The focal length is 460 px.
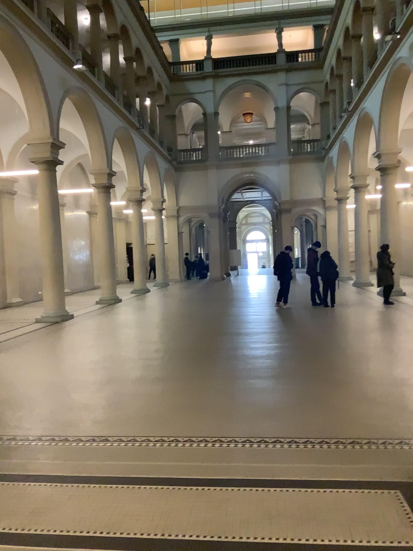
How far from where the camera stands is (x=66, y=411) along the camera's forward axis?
4.51m

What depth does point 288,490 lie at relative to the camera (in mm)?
2998

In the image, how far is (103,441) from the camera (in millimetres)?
3873

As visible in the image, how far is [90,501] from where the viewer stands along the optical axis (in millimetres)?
2955

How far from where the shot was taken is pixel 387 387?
4.76 metres

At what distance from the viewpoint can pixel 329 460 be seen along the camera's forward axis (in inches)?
133

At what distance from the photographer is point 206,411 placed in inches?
176

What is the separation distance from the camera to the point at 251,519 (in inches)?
105

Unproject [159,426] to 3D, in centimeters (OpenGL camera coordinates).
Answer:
(-42, -143, -416)

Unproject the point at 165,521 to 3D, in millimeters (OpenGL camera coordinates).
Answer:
(-235, -1477, -2680)

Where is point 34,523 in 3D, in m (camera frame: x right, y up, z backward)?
(-1.02, -1.51, -2.72)

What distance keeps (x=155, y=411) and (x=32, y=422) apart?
1.15 meters

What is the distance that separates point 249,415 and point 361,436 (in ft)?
3.44

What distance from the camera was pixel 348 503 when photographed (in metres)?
2.81
